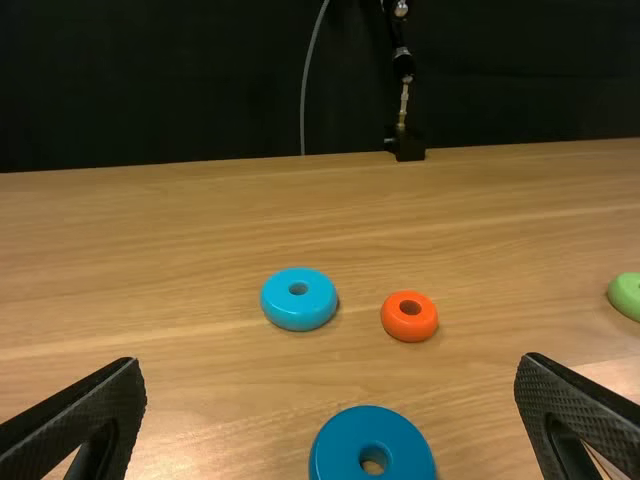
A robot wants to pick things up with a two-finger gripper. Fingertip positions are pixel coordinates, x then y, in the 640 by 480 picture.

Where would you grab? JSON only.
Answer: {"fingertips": [[366, 313], [450, 332]]}

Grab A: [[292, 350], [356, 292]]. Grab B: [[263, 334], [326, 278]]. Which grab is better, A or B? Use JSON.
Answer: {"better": "B", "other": "slips"}

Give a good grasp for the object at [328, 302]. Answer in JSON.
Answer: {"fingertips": [[248, 306], [349, 303]]}

